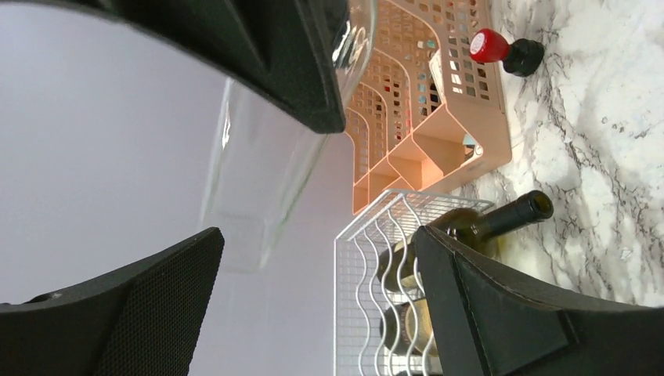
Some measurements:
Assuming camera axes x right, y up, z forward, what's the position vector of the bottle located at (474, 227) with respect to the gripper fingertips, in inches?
(6.3, -0.8, 8.8)
